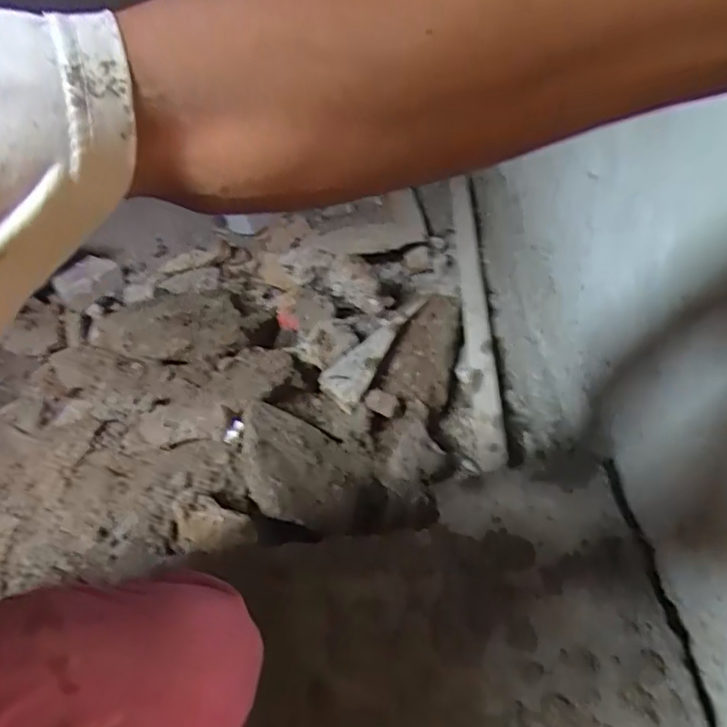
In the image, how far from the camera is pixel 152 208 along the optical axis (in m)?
1.769

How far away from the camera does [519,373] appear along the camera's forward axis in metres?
1.087

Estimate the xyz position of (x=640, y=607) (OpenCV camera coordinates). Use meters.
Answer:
(0.272, 0.239, 0.581)

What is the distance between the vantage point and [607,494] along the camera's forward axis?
2.193 feet

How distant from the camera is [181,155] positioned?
0.202 m

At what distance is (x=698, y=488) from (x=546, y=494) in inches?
7.81

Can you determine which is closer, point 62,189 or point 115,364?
point 62,189

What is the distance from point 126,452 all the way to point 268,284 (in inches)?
24.98

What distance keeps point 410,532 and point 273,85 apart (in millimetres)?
566

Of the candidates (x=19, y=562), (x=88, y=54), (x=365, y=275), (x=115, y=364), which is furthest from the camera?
(x=365, y=275)

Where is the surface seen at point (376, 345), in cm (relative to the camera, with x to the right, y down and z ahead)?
(2.3, -3.3, 107.3)

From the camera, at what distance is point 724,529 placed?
0.468 metres

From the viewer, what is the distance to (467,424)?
1063mm

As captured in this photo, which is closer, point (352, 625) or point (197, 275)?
point (352, 625)

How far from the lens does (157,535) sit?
75.5 cm

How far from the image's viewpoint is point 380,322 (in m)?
1.187

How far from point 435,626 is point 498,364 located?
0.629 metres

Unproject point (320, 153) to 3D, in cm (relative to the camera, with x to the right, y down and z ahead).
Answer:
(-1.4, -7.1, 20.0)

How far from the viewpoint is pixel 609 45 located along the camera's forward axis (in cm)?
17.6

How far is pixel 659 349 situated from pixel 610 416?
0.172 m

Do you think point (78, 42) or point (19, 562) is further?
point (19, 562)

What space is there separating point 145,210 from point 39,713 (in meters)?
1.609

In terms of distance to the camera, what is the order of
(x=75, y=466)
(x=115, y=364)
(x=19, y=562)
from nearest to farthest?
(x=19, y=562) < (x=75, y=466) < (x=115, y=364)
